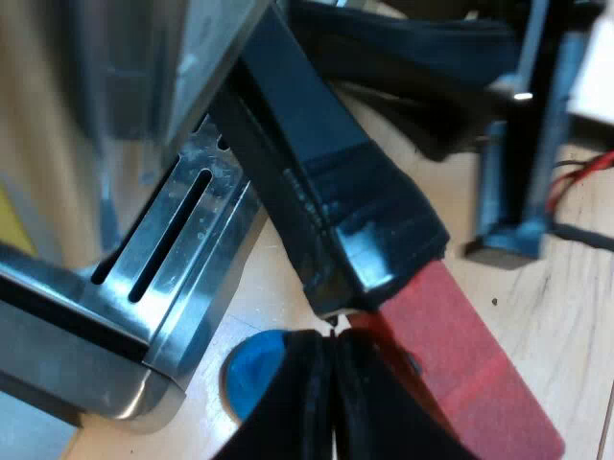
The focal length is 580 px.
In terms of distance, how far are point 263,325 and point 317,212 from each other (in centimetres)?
20.1

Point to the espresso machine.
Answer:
(58, 316)

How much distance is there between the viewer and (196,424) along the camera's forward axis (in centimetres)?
27.6

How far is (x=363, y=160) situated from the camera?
0.113 meters

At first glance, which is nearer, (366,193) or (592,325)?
(366,193)

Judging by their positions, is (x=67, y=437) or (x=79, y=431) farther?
(x=79, y=431)

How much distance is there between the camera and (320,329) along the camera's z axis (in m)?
0.309

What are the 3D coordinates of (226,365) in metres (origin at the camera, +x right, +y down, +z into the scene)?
(-0.043, 0.060, 0.287)

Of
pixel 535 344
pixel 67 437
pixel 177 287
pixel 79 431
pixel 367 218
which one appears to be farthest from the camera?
pixel 535 344

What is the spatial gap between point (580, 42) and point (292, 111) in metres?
0.117

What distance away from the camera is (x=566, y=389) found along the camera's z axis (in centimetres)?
34.7

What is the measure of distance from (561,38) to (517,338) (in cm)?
20.7

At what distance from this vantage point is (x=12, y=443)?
205mm

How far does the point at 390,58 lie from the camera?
182 mm

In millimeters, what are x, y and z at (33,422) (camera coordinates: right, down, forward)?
(-100, 63, 209)

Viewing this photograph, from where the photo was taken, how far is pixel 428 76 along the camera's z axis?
0.184 m

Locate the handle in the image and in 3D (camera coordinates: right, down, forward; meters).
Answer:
(317, 172), at (0.000, -0.014, 0.109)

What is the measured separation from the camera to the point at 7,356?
0.690ft

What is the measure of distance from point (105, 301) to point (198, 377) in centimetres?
7.6
